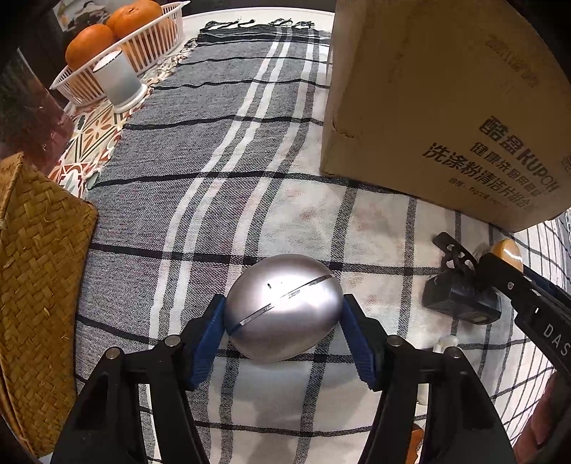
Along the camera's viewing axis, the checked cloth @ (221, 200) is 0.139 metres out.
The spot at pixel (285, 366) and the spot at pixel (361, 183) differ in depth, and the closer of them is the spot at pixel (285, 366).
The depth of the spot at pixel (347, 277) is 0.128 metres.
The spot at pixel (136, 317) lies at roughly 0.118 metres from the camera.
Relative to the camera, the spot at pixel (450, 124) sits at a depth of 0.067 metres.
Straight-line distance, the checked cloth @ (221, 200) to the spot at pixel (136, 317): 0.099 metres.
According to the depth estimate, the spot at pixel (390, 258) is 0.131 metres from the camera.
